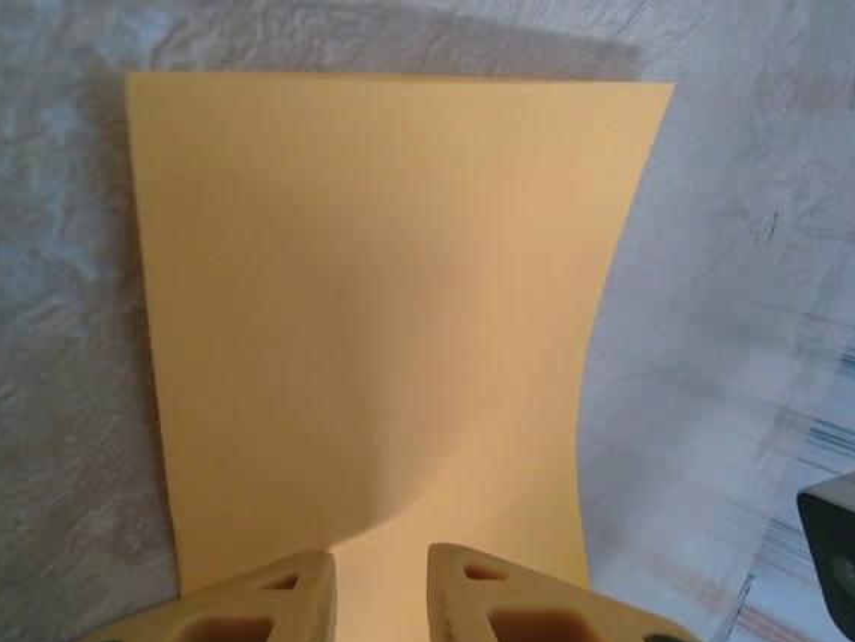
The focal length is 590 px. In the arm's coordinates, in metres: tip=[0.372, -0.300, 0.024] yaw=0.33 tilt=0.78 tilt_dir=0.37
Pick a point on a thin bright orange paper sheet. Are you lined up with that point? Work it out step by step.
Thin bright orange paper sheet: pixel (379, 251)
Going straight down, the gripper lands at: (357, 556)
Offset right in the image: about 0.003 m
Offset up in the image: about 0.051 m
Image right, in the arm's axes = (cos(yaw), sin(yaw)) = (cos(0.33), sin(0.33)) = (0.946, 0.324)
Image up, in the arm's axes = (-sin(yaw), cos(yaw)) = (-0.324, 0.946)
Move = offset right * image right + offset up * image up = 0.003 * (0.946, 0.324) + 0.051 * (-0.324, 0.946) = (-0.014, 0.049) m
Goal = tip + move = (0.372, -0.300) + (-0.014, 0.049) = (0.358, -0.251) m
Distance to move = sqrt((-0.014)^2 + 0.049^2) = 0.051 m
Lined up (within 0.02 m)? 0.051 >= 0.02, so no
